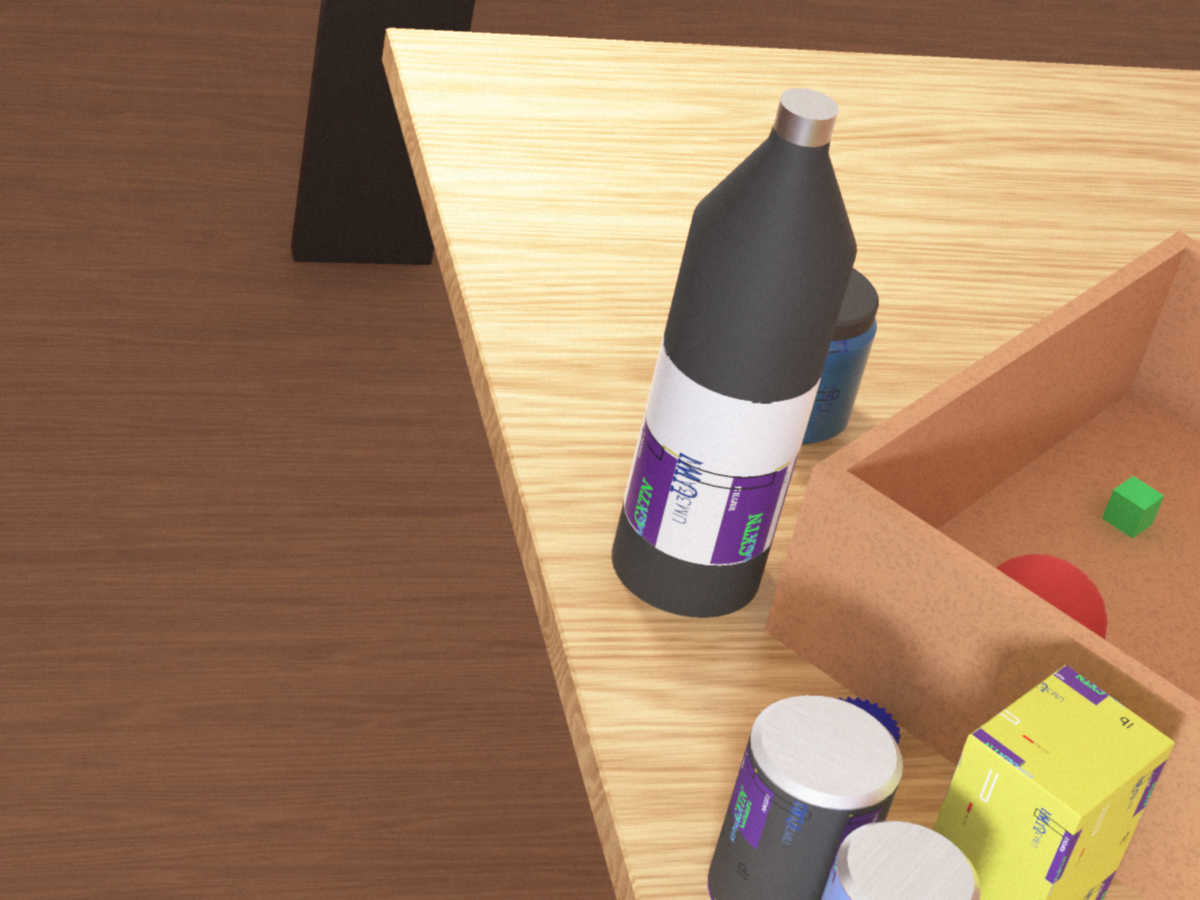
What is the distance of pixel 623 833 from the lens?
125.7 centimetres

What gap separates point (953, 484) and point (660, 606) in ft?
0.67

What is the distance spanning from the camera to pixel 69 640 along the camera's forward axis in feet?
8.65

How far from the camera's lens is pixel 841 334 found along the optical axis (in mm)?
1488

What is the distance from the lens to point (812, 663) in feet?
4.54

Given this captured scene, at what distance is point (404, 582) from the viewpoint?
9.204 feet

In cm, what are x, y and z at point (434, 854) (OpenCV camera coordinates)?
(-16.7, 40.7, 249.4)

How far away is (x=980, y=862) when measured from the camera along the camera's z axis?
3.910ft

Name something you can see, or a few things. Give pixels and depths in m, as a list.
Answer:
- block [1132,507]: 1.514 m
- bottle [738,370]: 1.291 m

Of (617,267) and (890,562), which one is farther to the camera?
(617,267)

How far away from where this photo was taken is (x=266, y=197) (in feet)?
11.04

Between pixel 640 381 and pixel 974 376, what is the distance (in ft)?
0.78

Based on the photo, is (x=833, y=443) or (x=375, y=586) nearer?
(x=833, y=443)

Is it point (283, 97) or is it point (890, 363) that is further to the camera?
point (283, 97)

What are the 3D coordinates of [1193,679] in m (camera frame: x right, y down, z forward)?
(0.342, 0.132, 1.428)

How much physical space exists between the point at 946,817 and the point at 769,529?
237mm

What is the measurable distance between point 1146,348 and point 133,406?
63.85 inches

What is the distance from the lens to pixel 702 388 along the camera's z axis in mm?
1305
